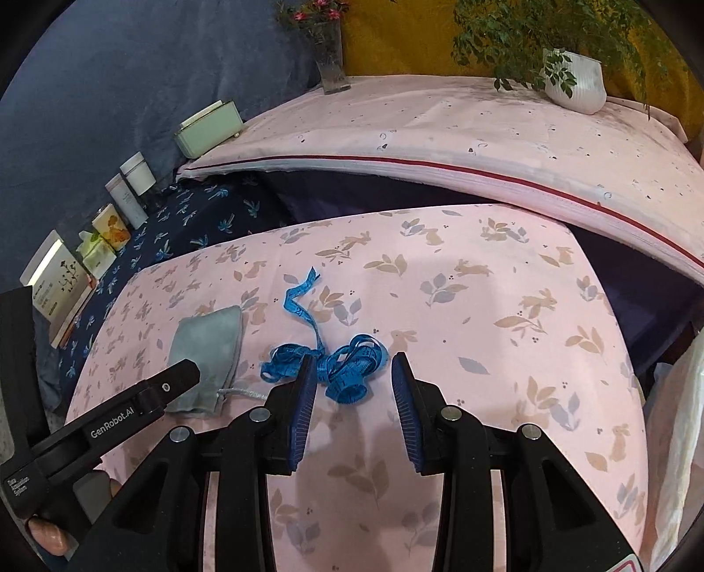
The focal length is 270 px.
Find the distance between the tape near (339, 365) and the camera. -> 6.2 inches.
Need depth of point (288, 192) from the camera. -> 25.5 inches.
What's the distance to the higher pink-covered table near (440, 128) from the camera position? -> 11.3 inches.
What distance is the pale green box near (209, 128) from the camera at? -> 22.1 inches.
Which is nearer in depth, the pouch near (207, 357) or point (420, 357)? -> Point (420, 357).
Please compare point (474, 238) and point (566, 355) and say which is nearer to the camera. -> Point (566, 355).
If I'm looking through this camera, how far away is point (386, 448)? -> 5.2 inches.
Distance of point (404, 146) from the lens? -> 10.5 inches.
